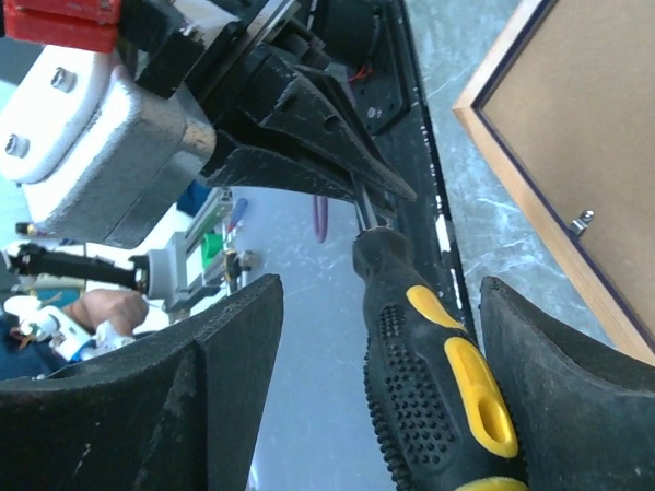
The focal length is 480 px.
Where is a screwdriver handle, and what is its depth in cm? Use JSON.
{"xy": [439, 411], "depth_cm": 9.3}
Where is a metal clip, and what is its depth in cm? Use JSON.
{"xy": [581, 223], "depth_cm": 27.2}
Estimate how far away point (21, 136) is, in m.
0.109
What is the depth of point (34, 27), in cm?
9.6
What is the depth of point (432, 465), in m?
0.088
